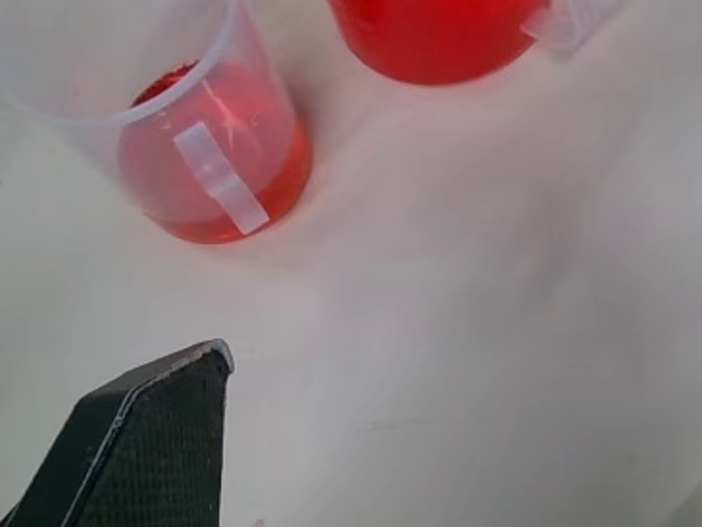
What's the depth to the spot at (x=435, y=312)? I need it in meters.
0.259 meters from the camera.
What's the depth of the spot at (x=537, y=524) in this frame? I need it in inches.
About 9.0 inches.
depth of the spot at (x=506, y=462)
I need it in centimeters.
23.7 centimeters.
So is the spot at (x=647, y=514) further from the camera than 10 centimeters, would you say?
Yes
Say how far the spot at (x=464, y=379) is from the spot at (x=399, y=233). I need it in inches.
About 2.3 inches.
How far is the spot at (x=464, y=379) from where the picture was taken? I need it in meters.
I'd say 0.249 meters.
